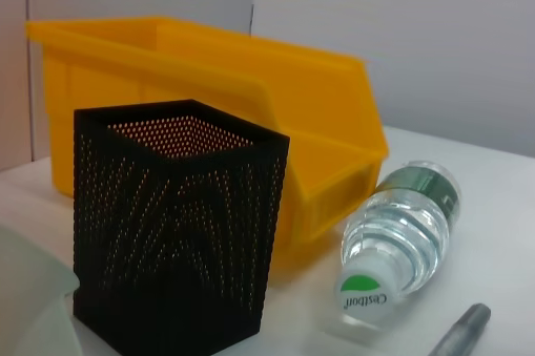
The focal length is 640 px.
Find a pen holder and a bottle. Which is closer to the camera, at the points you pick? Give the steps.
Pen holder: pixel (179, 179), depth ≈ 25.1 cm
Bottle: pixel (396, 237), depth ≈ 35.7 cm
Depths: 25.1 < 35.7
Answer: pen holder
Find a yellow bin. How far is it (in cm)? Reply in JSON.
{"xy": [310, 95], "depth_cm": 46.5}
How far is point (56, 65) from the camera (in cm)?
42.3
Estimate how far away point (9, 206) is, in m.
0.447
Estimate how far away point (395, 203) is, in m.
0.383
